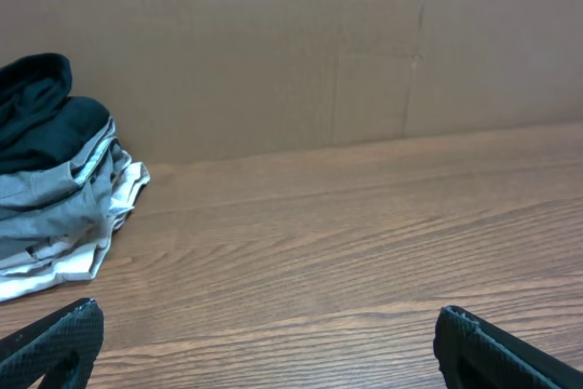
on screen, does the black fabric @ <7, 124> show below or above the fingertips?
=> The black fabric @ <7, 124> appears above the fingertips in the image.
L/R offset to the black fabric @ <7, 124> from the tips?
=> About 29.0 cm to the left, I think.
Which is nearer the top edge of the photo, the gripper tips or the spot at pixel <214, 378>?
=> The gripper tips are closer to the top edge than the spot at pixel <214, 378>.
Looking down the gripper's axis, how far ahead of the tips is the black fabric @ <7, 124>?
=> The black fabric @ <7, 124>: 30.5 cm.
